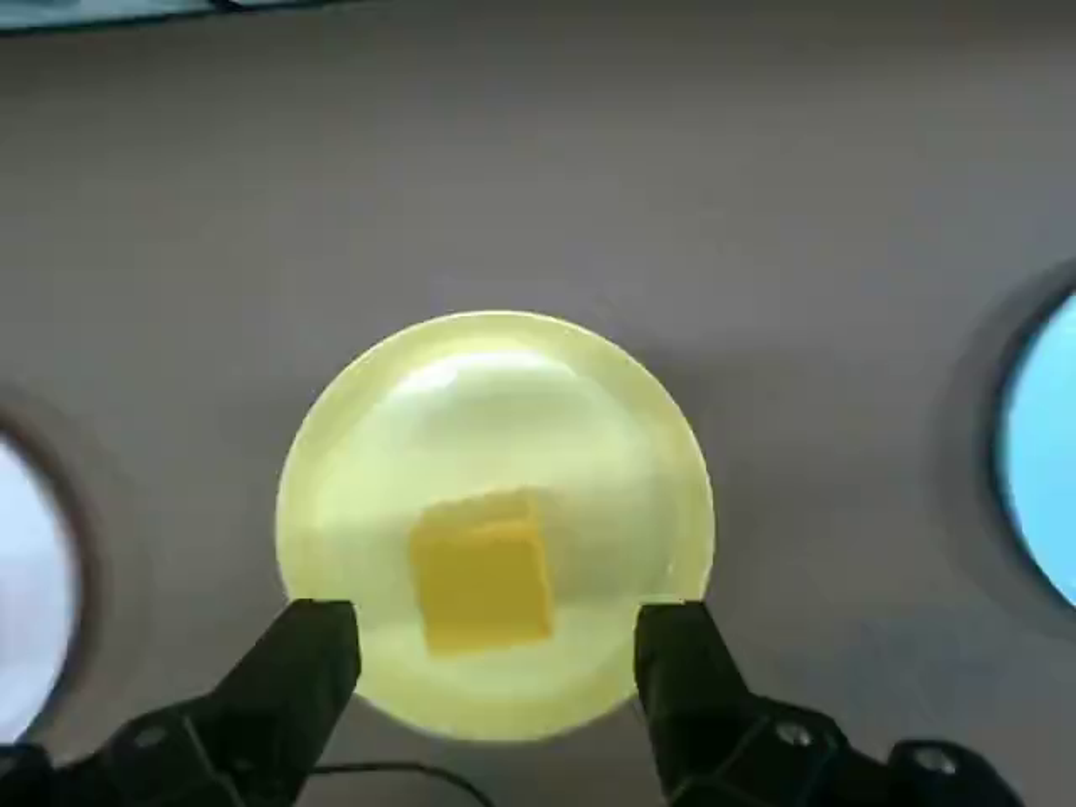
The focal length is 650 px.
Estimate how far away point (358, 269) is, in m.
0.284
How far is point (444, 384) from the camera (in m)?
0.282
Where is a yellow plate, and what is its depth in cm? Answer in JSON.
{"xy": [483, 402], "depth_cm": 28.4}
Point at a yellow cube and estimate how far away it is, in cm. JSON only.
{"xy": [479, 572], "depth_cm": 23.8}
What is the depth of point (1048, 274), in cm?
29.5
